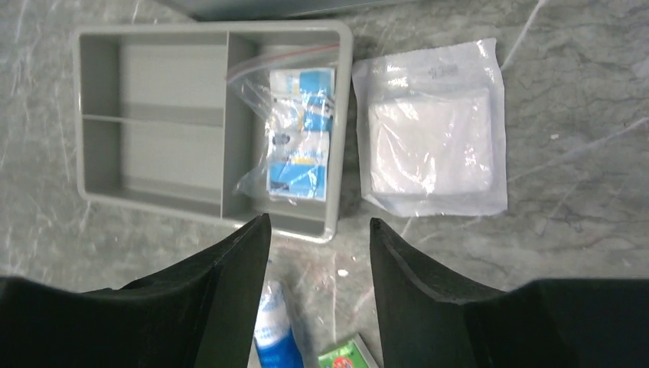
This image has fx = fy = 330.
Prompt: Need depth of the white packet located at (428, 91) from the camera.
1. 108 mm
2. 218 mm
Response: 2. 218 mm

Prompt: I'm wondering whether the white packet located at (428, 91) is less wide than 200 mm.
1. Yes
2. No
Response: 1. Yes

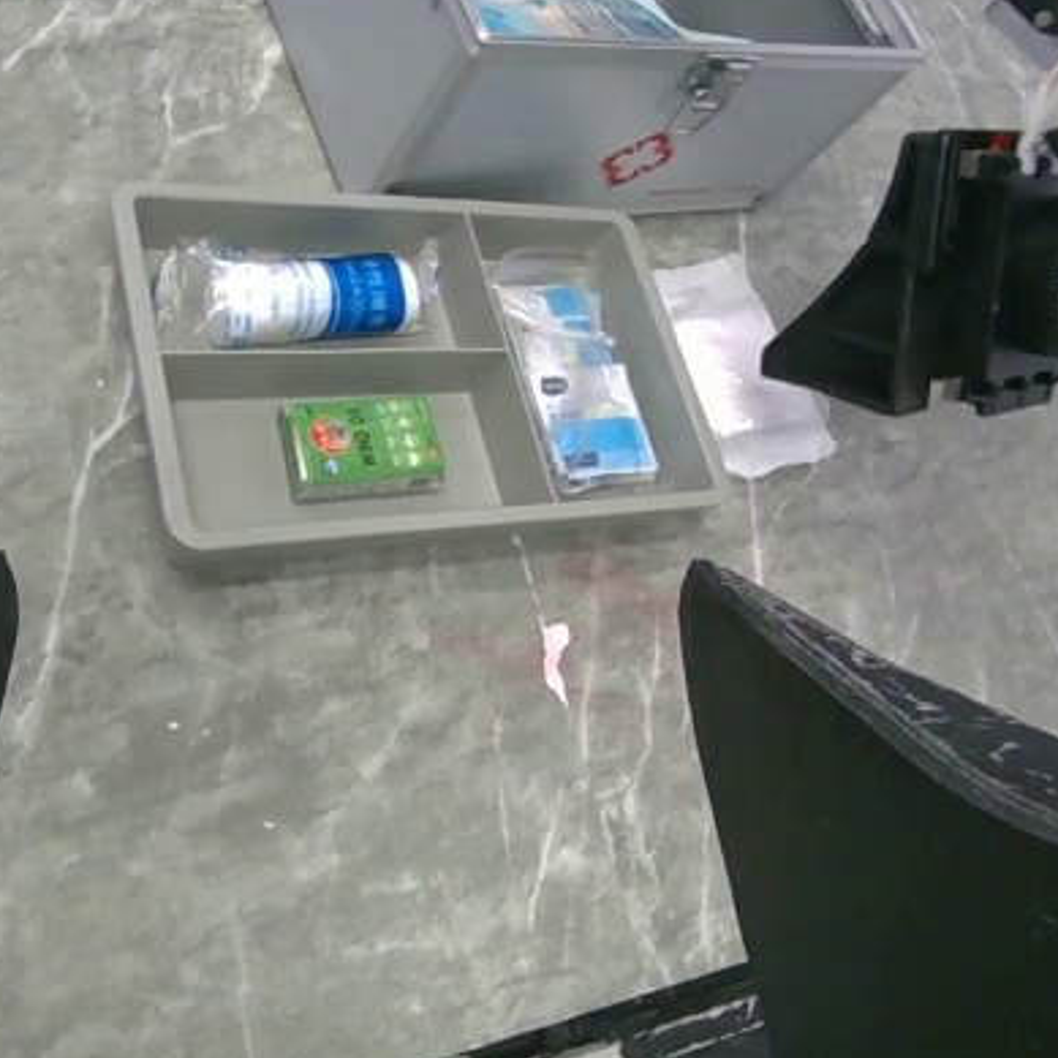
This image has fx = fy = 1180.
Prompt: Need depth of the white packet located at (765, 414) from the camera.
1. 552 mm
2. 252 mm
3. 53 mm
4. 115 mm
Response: 1. 552 mm

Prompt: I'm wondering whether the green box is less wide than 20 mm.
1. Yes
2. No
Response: 2. No

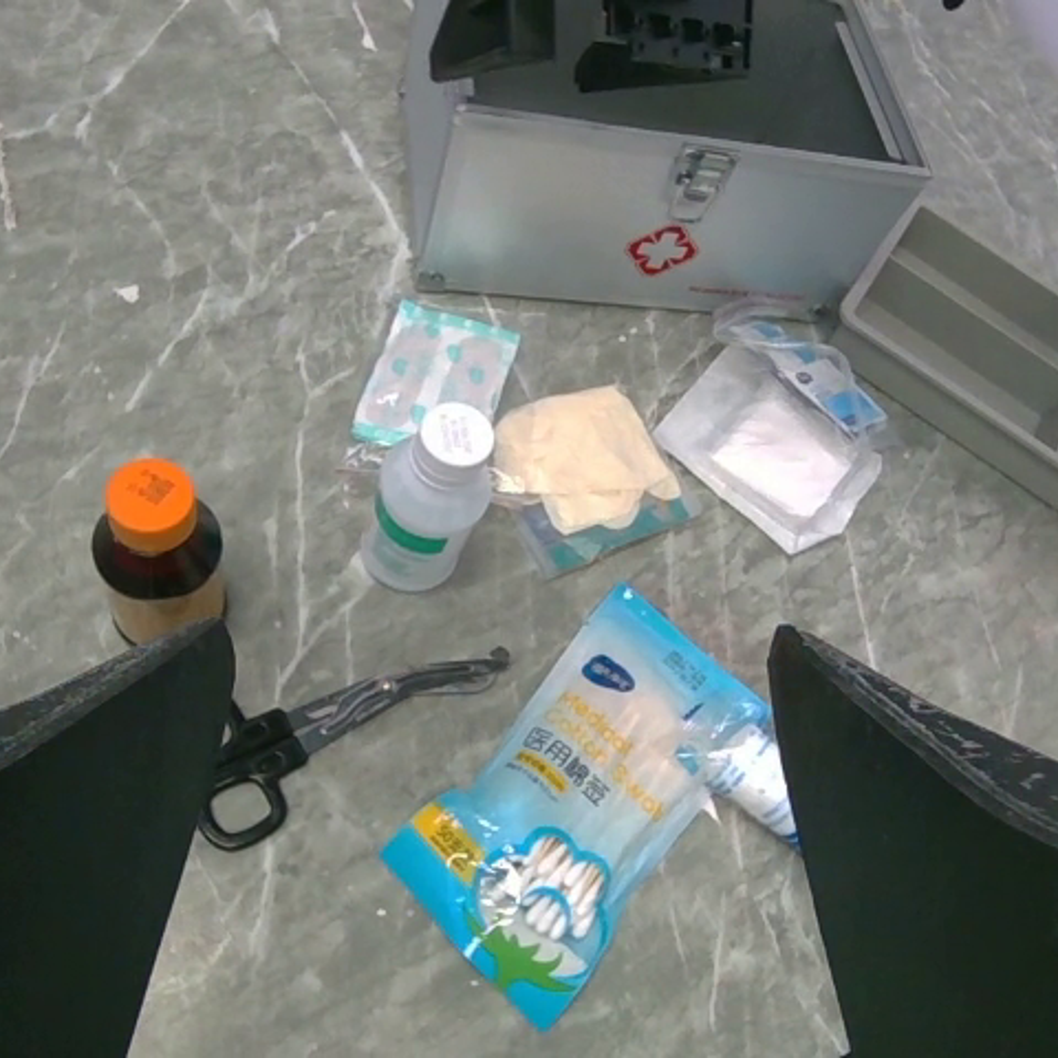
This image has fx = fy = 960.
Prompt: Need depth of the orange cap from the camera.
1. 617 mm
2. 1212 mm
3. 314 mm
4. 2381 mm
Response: 3. 314 mm

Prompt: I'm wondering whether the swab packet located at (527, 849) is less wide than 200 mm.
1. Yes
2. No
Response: 1. Yes

